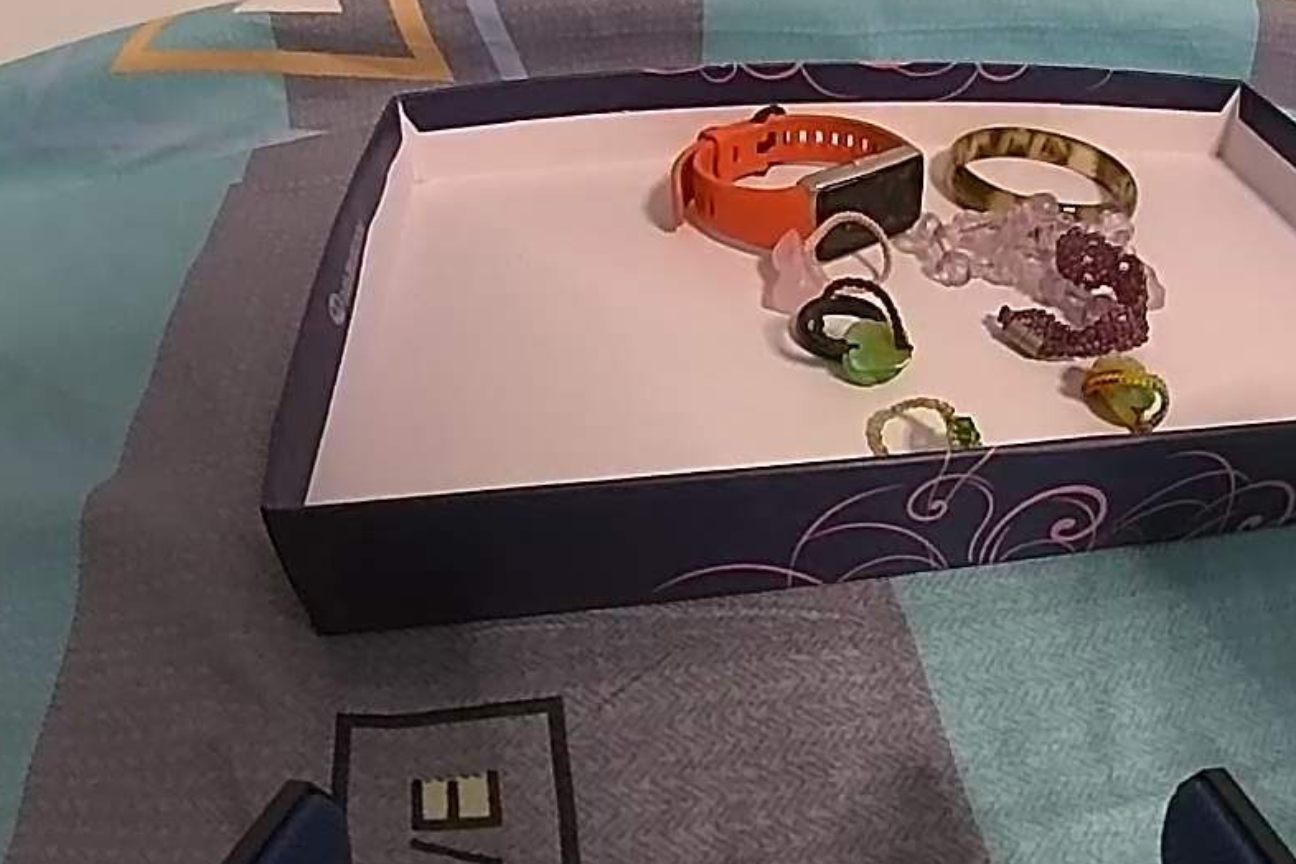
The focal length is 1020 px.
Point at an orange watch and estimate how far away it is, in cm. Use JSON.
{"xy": [876, 177], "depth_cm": 25.7}
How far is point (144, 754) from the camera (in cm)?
15.3
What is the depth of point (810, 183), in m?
0.248
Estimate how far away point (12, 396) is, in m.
0.225
